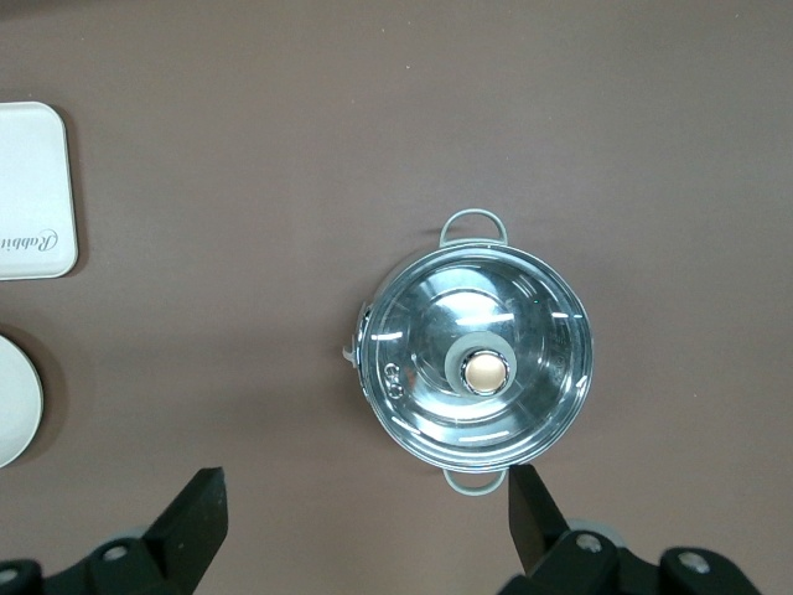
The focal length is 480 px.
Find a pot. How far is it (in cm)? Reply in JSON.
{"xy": [468, 353], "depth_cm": 45.9}
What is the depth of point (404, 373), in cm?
55.9
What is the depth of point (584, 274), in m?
0.622
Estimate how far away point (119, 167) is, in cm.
60.9
